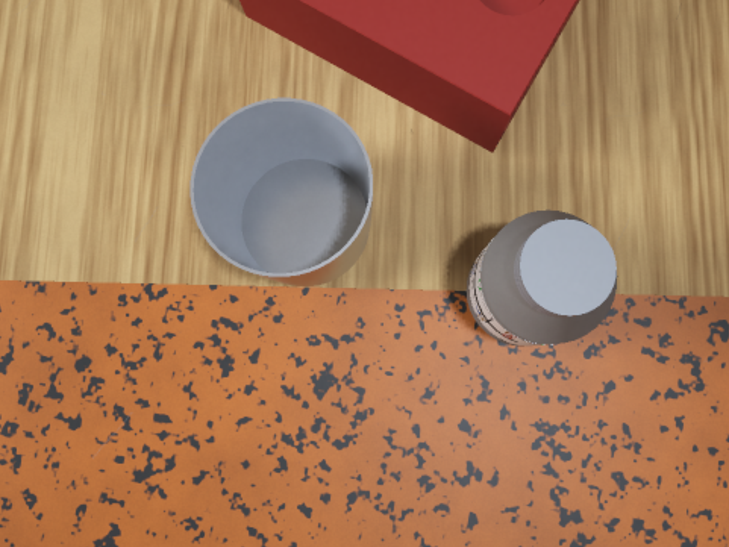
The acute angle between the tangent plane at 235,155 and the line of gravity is 2 deg.
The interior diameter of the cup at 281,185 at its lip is 2.3 inches.
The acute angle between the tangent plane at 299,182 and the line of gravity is 90 deg.
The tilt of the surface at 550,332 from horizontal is 62 deg.
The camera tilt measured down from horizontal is 84 deg.
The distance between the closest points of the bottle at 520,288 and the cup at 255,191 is 1.7 inches.
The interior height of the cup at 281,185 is 2.8 inches.
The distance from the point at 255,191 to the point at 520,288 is 5.4 inches.
